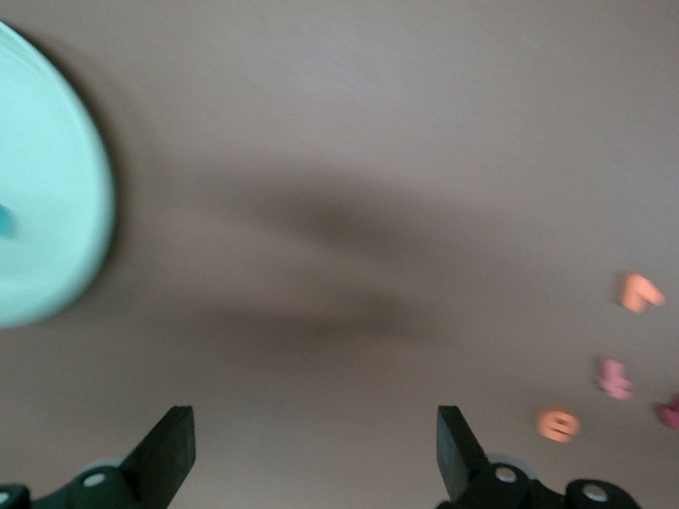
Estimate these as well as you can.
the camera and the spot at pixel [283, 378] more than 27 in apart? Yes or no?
No.
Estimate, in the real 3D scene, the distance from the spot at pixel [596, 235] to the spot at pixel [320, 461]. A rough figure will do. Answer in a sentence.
A straight line from the spot at pixel [596, 235] to the spot at pixel [320, 461] would be 11 in long.
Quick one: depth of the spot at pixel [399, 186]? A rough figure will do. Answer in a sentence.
In camera coordinates, the spot at pixel [399, 186] has a depth of 11 in.
